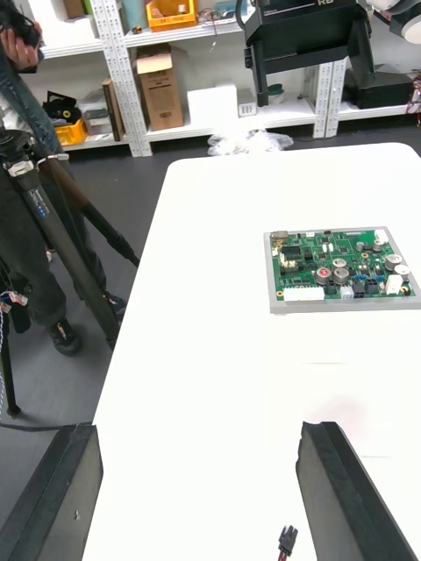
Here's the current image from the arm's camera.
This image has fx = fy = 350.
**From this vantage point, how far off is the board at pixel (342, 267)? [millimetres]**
about 482mm

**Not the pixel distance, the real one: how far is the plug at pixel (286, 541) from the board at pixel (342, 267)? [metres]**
about 0.346m

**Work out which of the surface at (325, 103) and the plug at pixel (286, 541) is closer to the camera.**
the plug at pixel (286, 541)

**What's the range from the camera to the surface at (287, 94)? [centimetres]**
about 287.7cm

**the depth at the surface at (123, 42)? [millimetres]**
about 2240mm

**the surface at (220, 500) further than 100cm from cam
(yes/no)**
no

